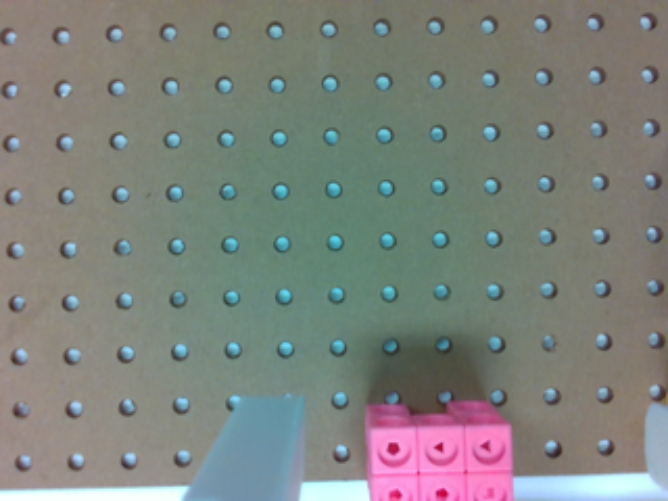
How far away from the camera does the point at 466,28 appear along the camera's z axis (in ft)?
1.00

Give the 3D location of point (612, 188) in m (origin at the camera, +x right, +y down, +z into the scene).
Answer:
(0.132, -0.029, 0.307)

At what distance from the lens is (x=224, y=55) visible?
1.004 feet

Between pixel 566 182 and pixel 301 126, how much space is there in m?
0.13

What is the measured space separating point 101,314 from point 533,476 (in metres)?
0.22

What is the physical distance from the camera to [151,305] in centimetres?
30.6

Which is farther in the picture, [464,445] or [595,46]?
[595,46]

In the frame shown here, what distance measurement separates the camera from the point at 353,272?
1.006 feet

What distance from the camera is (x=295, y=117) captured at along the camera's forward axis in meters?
0.31

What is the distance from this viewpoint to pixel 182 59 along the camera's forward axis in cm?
30.6

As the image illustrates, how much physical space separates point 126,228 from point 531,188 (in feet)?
0.64

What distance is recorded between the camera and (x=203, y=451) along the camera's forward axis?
0.31 metres

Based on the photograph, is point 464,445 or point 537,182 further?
point 537,182

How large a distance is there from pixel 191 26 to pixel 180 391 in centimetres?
17.4

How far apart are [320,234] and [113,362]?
11.5 cm

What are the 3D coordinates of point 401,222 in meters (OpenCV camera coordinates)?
(0.032, -0.013, 0.307)

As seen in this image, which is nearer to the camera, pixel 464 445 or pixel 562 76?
pixel 464 445

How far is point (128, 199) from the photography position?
306 mm

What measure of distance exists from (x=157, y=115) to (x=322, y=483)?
19.3 cm

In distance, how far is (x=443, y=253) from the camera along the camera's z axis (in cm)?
30.7

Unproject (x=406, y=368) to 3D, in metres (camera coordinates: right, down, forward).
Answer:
(0.034, 0.057, 0.308)
